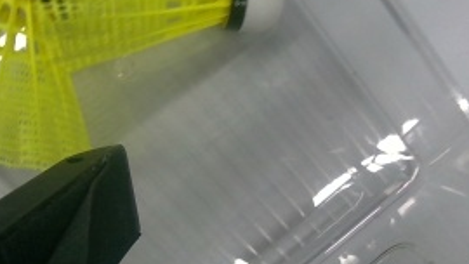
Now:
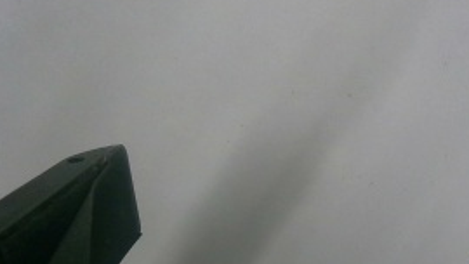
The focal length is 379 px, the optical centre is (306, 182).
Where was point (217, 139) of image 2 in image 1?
out of view
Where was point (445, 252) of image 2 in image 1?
out of view
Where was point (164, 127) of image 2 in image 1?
out of view
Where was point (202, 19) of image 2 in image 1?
out of view
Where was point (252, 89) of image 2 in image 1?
out of view
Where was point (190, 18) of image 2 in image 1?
out of view
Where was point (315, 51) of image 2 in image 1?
out of view
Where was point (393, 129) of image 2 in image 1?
out of view
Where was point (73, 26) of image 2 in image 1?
out of view
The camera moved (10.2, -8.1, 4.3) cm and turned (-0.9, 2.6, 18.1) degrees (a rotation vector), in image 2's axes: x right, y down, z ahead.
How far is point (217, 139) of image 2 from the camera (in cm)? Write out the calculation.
Match in image 1: out of view, so can't triangulate
Depth by eye ≈ 14.4 cm
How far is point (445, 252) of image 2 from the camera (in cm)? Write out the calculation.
Match in image 1: out of view, so can't triangulate
Depth by eye ≈ 17.9 cm
